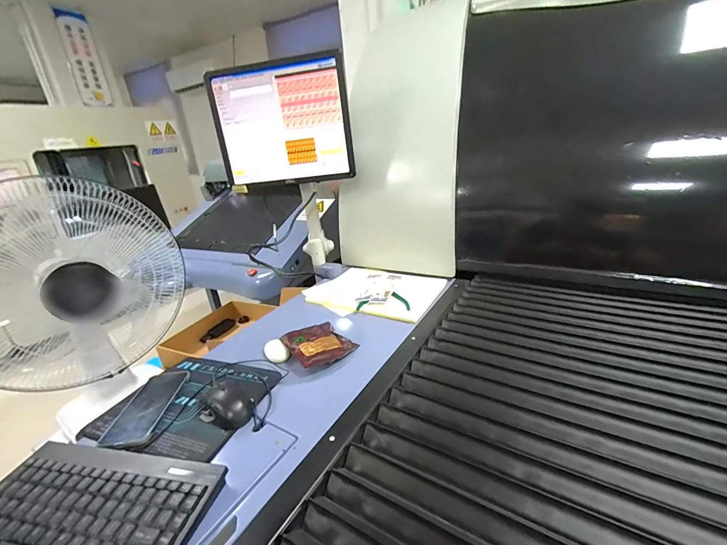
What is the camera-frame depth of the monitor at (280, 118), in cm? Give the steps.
Edge pixels: (215, 129), (348, 110)
Physical size parallel to the image plane ~ 36.5 cm
Size in the image = sqrt((348 - 215)**2 + (129 - 110)**2) = 134 px
Focal length ~ 340 px
Distance = focal length * physical size / size in the image = 340 * 36.5 / 134 = 92.6 cm
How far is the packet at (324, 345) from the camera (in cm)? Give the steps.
Edge pixels: (279, 339), (358, 346)
Physical size parallel to the image plane ~ 16.7 cm
Size in the image = sqrt((358 - 279)**2 + (346 - 339)**2) = 79 px
Distance = focal length * physical size / size in the image = 340 * 16.7 / 79 = 71.9 cm
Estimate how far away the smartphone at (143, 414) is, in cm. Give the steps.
Edge pixels: (181, 371), (117, 449)
Physical size parallel to the image plane ~ 16.6 cm
Size in the image = sqrt((181 - 117)**2 + (449 - 371)**2) = 101 px
Distance = focal length * physical size / size in the image = 340 * 16.6 / 101 = 55.9 cm
